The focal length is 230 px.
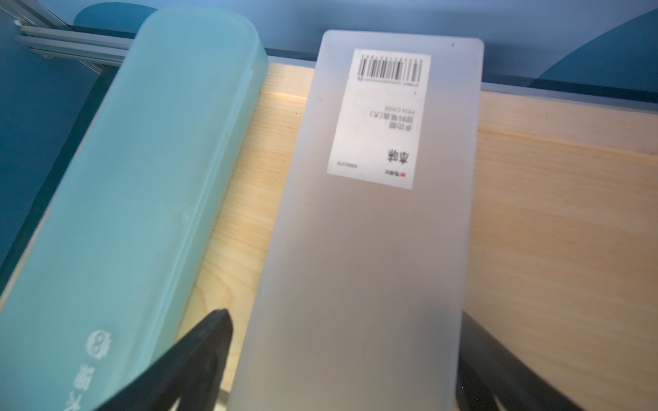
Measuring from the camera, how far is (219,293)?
0.113 m

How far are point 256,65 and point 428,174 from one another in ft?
0.341

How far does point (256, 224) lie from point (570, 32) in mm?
319

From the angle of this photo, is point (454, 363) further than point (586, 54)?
No

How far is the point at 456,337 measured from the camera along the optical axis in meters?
0.076

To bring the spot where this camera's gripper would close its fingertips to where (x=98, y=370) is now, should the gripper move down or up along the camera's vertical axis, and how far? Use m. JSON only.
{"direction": "down", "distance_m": 0.017}

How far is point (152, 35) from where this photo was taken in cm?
13.5

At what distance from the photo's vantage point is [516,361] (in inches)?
2.55

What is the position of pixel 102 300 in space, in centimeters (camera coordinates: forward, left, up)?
(10.2, 10.0, -4.4)

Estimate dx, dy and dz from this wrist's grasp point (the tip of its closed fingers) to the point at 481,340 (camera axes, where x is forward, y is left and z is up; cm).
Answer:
(-2.3, -4.8, 0.8)

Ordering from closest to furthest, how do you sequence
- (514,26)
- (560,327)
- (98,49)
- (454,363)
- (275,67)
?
(454,363) < (560,327) < (275,67) < (514,26) < (98,49)

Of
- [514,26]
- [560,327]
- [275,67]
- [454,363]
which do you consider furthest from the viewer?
[514,26]

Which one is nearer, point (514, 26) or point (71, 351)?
point (71, 351)

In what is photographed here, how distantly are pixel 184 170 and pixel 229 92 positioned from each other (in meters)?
0.044

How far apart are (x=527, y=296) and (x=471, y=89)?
0.089 meters

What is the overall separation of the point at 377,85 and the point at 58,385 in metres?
0.180

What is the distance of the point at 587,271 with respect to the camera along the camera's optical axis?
4.02 inches

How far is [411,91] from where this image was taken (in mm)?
98

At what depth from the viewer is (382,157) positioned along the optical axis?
9.4cm

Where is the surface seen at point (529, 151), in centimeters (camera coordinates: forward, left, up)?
(11.9, -10.4, 2.1)

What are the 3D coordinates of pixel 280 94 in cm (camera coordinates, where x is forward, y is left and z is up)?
(13.6, 2.9, 5.5)

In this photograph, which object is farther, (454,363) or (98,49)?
(98,49)

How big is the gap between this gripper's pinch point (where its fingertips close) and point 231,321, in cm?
4.3

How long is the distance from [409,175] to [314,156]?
0.040 metres

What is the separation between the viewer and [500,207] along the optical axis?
0.375 feet

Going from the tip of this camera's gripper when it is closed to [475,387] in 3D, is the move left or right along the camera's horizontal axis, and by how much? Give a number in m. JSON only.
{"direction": "right", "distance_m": 0.049}

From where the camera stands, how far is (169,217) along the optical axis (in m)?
0.107
